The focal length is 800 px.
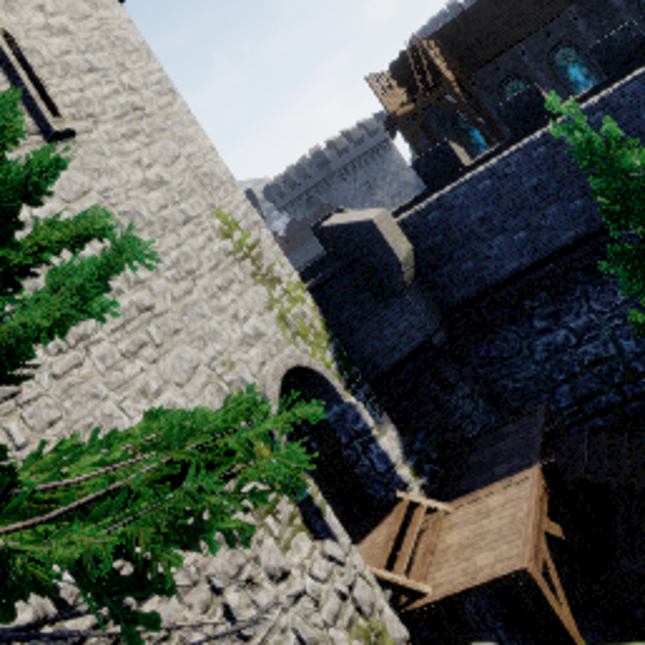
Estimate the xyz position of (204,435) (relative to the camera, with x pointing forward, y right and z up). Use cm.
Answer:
(443, -65, -56)

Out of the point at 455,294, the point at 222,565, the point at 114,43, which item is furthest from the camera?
the point at 455,294

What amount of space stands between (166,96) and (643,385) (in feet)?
44.1

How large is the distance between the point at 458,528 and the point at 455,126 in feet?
105

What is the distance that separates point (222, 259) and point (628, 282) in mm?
8483

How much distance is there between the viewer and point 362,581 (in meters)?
14.5

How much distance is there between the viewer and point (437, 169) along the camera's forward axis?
24.6 m

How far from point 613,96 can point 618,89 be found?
0.20 m

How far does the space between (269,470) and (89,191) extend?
10783 mm

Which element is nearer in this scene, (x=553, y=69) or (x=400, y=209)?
(x=400, y=209)

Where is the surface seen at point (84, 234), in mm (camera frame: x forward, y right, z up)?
(4837, -1483, 548)

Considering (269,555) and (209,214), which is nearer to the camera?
(269,555)

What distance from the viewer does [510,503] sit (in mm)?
16196

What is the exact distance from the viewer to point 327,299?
63.0 feet

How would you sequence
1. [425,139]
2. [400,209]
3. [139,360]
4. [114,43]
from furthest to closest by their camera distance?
1. [425,139]
2. [400,209]
3. [114,43]
4. [139,360]

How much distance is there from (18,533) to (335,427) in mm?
13584

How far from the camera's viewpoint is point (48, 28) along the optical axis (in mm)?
14580

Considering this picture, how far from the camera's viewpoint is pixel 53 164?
4311mm

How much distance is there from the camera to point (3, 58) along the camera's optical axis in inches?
507

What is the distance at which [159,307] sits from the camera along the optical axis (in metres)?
13.7

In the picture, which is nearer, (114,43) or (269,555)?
(269,555)

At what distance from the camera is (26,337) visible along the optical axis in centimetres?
326

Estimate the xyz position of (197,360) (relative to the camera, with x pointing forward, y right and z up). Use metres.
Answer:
(13.96, -2.19, -0.55)
